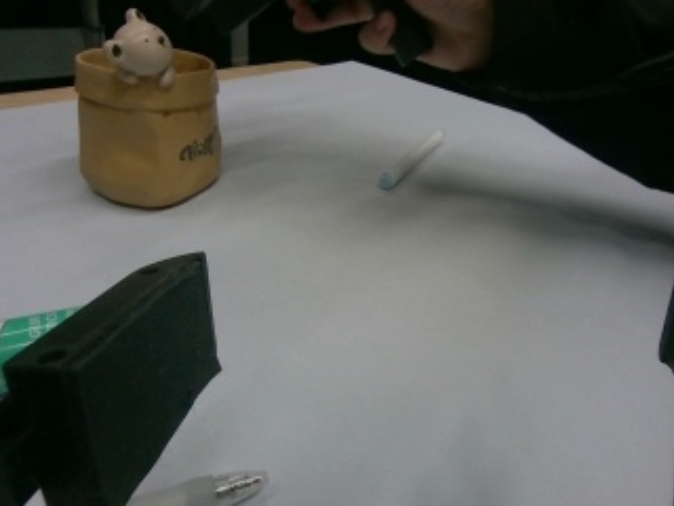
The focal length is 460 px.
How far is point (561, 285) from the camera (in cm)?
28.5
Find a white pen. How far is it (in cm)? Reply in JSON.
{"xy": [247, 485], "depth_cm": 14.9}
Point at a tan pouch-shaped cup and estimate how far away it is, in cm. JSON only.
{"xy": [146, 123], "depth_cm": 25.3}
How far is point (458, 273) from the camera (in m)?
0.276
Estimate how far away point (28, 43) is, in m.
1.422
